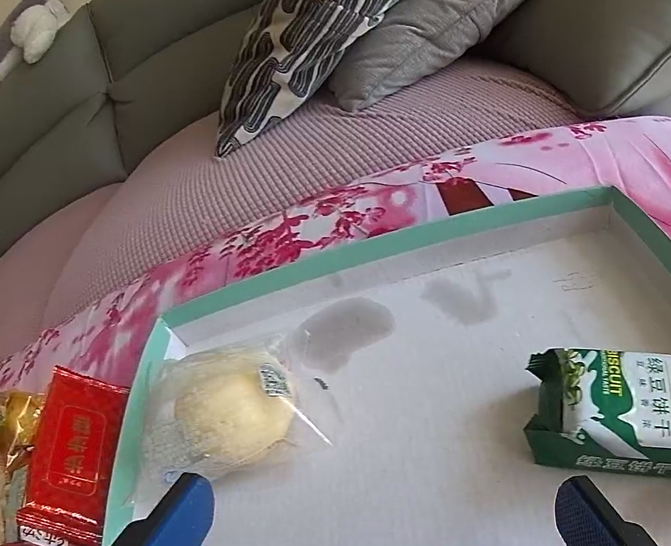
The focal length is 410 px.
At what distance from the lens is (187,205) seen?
433mm

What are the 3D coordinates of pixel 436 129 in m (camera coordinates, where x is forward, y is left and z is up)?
(0.378, -0.093, 0.143)

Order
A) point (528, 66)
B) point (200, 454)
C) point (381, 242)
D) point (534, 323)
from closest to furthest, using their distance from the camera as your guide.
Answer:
point (200, 454) < point (534, 323) < point (381, 242) < point (528, 66)

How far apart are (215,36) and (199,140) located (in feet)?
1.162

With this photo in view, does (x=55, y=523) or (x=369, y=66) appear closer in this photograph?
(x=55, y=523)

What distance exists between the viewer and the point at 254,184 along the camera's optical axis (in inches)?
16.08

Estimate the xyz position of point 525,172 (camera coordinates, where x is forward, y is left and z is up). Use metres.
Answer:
(0.271, -0.133, 0.078)

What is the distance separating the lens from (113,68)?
2.807 feet

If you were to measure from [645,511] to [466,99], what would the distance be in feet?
1.334

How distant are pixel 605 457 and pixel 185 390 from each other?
166 mm

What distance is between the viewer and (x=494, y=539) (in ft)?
0.378

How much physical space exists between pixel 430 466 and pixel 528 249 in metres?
0.136

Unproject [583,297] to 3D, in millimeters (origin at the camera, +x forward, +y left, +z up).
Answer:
(180, -123, -8)

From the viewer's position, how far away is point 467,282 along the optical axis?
214 millimetres

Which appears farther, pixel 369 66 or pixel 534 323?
pixel 369 66

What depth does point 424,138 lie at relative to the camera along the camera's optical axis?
0.370 m

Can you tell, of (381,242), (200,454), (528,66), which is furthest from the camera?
(528,66)

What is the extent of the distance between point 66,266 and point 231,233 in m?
0.366

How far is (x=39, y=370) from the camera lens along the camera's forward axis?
32.8 centimetres

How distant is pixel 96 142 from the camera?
85.0cm

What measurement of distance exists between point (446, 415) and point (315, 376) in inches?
2.76

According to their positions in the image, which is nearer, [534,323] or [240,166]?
[534,323]

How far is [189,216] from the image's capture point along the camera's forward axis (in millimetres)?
420
